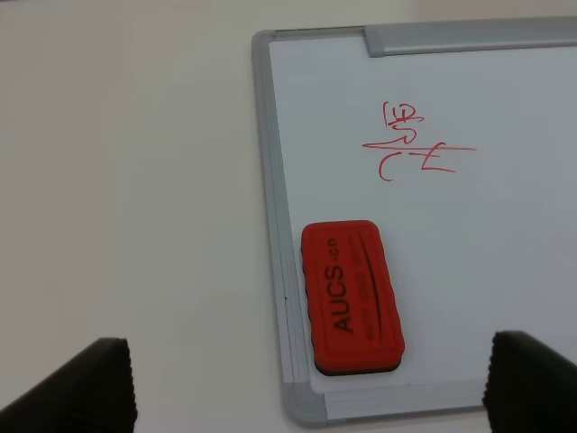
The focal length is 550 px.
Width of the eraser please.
0.059 m.

